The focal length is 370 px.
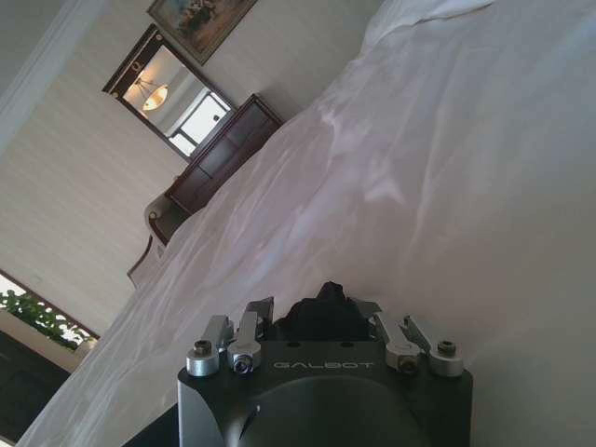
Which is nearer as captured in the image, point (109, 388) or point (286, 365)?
point (286, 365)

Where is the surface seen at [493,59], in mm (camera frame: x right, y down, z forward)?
(150, -126, 270)

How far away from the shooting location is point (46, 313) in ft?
13.818

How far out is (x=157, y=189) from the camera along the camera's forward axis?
355.3 centimetres

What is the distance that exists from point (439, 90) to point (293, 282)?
0.204 m

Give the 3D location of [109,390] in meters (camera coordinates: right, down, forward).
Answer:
(-0.216, 0.192, 0.424)

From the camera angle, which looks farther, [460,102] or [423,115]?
[423,115]

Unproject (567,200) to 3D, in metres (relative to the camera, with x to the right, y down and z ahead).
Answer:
(0.110, -0.010, 0.145)

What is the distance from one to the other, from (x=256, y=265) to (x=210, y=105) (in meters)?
3.177

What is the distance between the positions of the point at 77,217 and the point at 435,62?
13.131 ft

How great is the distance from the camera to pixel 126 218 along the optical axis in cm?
364.8

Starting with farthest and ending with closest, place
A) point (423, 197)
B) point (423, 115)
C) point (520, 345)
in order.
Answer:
point (423, 115) > point (423, 197) > point (520, 345)

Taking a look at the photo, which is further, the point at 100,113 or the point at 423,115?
the point at 100,113

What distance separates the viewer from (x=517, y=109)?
20.9 centimetres

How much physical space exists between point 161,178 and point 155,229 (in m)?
0.777

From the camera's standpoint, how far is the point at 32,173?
3467 millimetres

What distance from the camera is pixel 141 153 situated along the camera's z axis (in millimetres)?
3431

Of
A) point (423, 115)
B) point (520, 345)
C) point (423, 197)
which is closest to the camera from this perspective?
point (520, 345)

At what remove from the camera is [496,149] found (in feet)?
0.662

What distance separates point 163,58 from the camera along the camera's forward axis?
3.128 metres

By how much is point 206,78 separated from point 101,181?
1.429 metres

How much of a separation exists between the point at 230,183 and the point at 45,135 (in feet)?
9.682

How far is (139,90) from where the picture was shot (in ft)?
10.538
